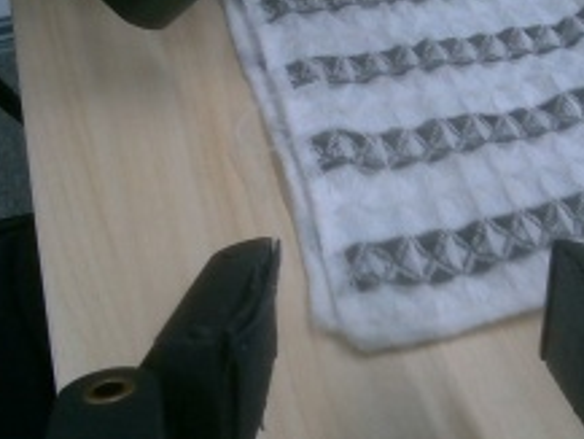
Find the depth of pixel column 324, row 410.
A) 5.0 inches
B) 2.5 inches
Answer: A
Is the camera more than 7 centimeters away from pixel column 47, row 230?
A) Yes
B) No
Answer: A
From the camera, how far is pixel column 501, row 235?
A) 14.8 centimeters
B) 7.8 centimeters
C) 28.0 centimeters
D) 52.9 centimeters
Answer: A
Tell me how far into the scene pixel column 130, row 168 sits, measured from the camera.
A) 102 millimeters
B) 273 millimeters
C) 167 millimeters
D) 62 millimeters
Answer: C
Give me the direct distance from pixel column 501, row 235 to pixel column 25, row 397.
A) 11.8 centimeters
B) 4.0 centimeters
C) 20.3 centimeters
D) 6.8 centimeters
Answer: C
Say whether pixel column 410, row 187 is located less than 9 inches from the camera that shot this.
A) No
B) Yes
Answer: B
